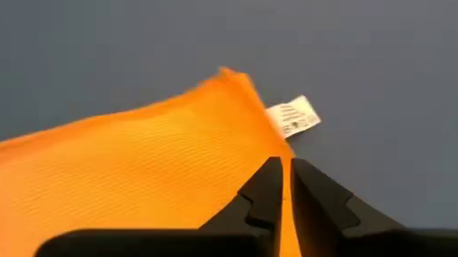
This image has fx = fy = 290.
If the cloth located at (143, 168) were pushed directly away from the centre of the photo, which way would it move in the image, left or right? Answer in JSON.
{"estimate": "left"}

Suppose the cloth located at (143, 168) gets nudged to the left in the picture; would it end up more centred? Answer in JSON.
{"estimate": "no"}

